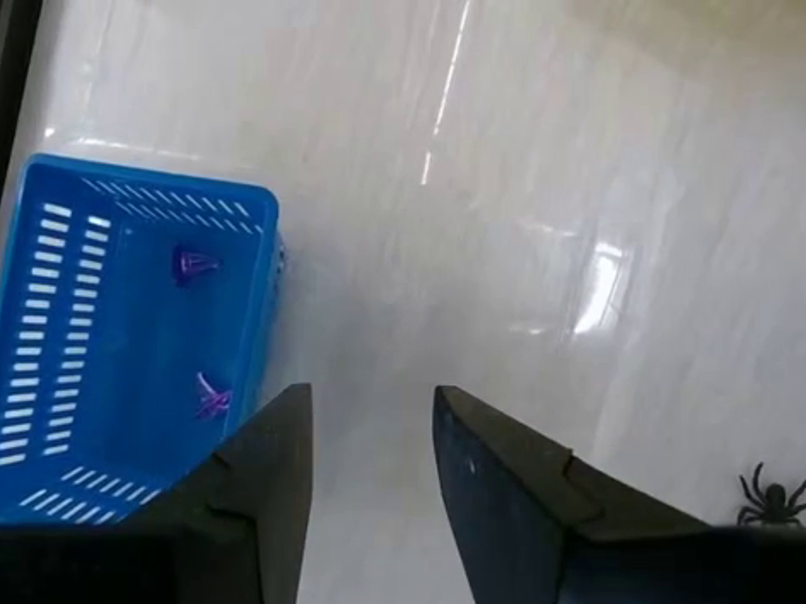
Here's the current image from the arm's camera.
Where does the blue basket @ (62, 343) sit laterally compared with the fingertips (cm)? left: 13.2
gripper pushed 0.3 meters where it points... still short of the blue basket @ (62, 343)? No
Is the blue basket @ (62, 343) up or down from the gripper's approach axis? down
